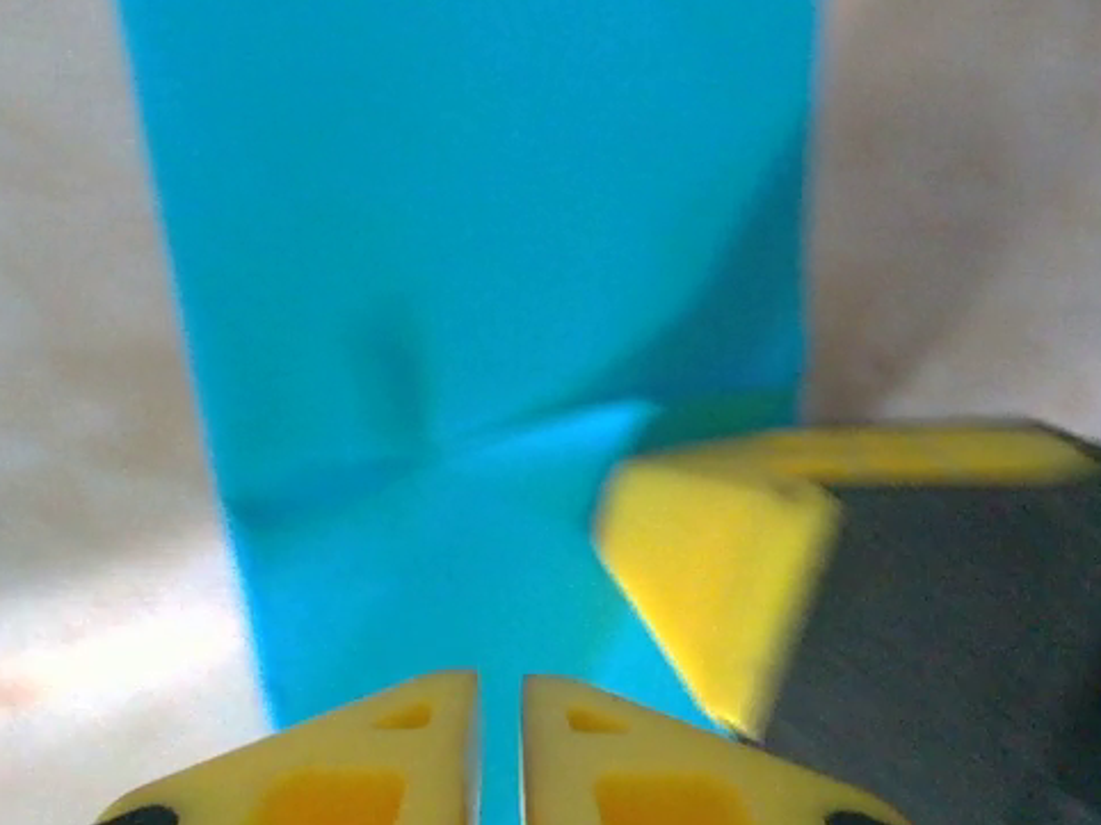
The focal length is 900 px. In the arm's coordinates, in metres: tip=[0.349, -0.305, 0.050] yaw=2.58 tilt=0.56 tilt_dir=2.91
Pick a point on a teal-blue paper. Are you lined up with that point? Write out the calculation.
Teal-blue paper: pixel (471, 83)
Spot straight below the gripper: (367, 574)
Error right in the picture ≈ 0.016 m
Error up in the picture ≈ 0.064 m
Picture right, in the arm's axes = (cos(yaw), sin(yaw)) = (cos(2.58), sin(2.58)) = (-0.846, 0.533)
Picture up, in the arm's axes = (-sin(yaw), cos(yaw)) = (-0.533, -0.846)
Move = error right × picture right + error up × picture up = 0.016 × (-0.846, 0.533) + 0.064 × (-0.533, -0.846) = (-0.048, -0.046) m
New position = tip + move = (0.349, -0.305) + (-0.048, -0.046) = (0.301, -0.351) m
Length of the move = √((-0.048)² + (-0.046)²) = 0.066 m
Lined up (within 0.02 m)? 0.066 ≥ 0.02, so no
